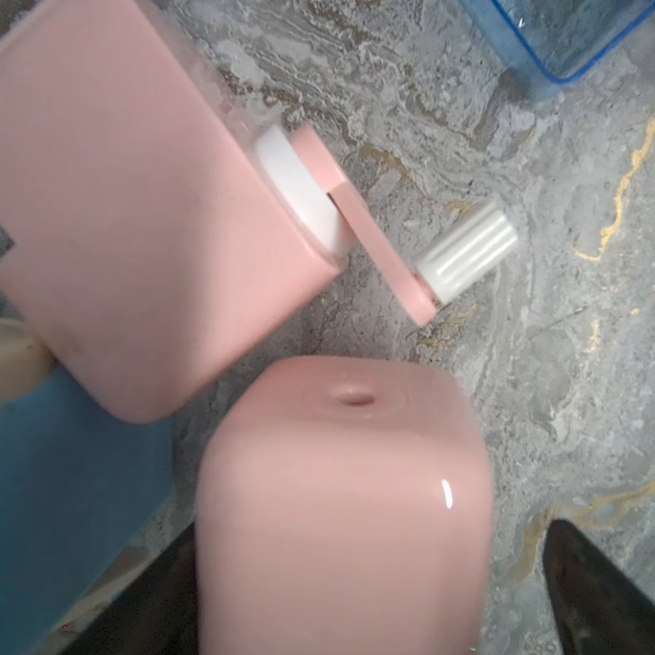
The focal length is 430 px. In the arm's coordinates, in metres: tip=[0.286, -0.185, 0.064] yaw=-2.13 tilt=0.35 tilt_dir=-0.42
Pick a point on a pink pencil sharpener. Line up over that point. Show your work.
Pink pencil sharpener: at (343, 506)
Where the gripper would land: (385, 547)
Error right in the picture ~ -0.006 m
Error up in the picture ~ 0.022 m
Picture right, in the arm's axes = (cos(yaw), sin(yaw)) = (cos(-2.13), sin(-2.13)) = (-0.531, -0.848)
Picture up, in the arm's axes = (-sin(yaw), cos(yaw)) = (0.848, -0.531)
Move = error right * picture right + error up * picture up = -0.006 * (-0.531, -0.848) + 0.022 * (0.848, -0.531) = (0.022, -0.007) m
Target = tip + move = (0.286, -0.185) + (0.022, -0.007) = (0.308, -0.192) m
Distance to move = sqrt(0.022**2 + (-0.007)**2) = 0.023 m
Lined up before the move (within 0.02 m)? 0.023 >= 0.02, so no
